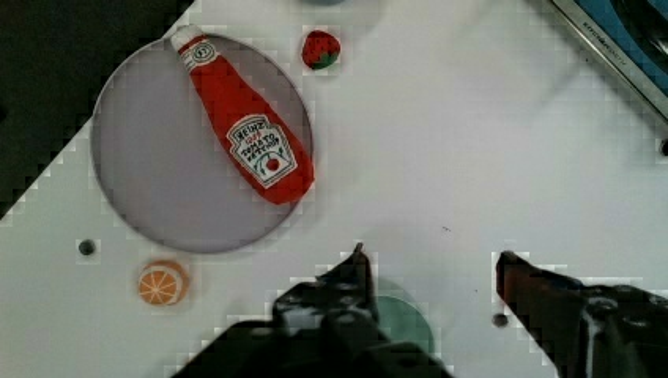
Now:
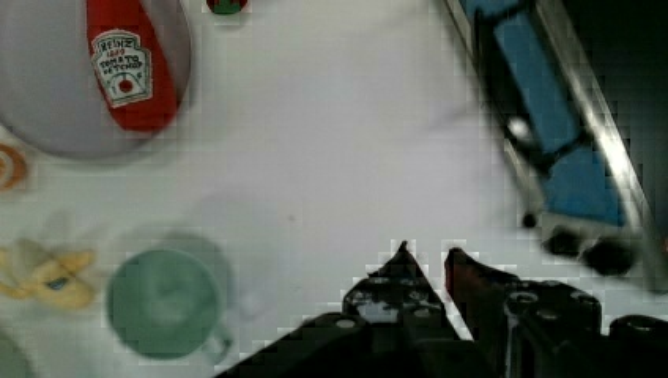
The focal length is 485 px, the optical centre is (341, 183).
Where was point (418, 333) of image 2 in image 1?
on the gripper
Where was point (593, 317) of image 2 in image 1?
on the gripper
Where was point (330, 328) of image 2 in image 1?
on the gripper
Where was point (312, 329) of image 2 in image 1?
on the gripper
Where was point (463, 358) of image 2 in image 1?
on the gripper
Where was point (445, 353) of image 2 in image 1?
on the gripper
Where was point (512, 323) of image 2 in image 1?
on the gripper
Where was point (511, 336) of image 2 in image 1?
on the gripper
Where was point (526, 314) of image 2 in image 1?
on the gripper
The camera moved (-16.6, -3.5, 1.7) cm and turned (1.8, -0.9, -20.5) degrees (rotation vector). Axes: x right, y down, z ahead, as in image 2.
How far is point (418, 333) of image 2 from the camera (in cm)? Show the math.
Match in image 1: it moves with the camera, so can't triangulate
Depth ~ 10.3 cm
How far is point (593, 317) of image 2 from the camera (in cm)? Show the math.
Match in image 1: it moves with the camera, so can't triangulate
Depth ~ 11.6 cm
